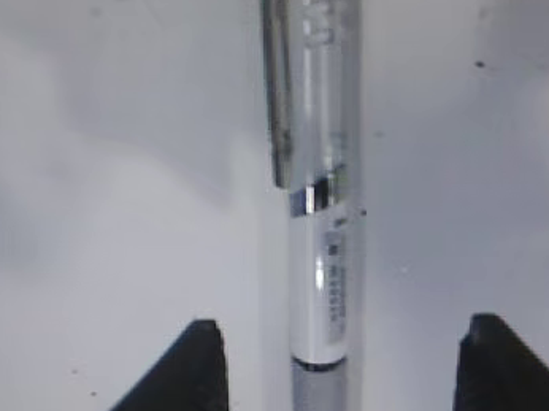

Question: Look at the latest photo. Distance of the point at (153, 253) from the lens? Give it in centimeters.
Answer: 17.0

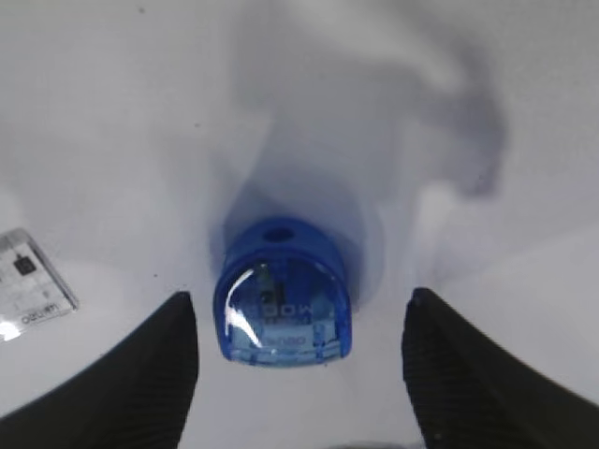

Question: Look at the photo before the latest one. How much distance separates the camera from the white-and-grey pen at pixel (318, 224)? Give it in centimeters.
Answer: 15.0

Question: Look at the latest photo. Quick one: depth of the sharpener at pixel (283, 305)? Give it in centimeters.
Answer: 11.7

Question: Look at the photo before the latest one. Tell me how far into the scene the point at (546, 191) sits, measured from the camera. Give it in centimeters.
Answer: 14.6

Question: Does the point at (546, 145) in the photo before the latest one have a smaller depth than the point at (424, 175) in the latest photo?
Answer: no

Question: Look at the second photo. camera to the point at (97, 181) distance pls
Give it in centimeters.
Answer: 12.6

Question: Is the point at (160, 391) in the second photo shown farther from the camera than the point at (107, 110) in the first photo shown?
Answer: no

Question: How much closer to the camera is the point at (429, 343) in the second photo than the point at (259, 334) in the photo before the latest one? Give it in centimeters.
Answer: 7.2

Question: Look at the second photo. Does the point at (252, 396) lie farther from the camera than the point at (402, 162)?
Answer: yes

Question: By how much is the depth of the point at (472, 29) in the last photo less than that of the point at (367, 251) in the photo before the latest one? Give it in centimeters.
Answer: 5.1

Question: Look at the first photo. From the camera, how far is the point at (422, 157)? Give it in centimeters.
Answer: 15.0

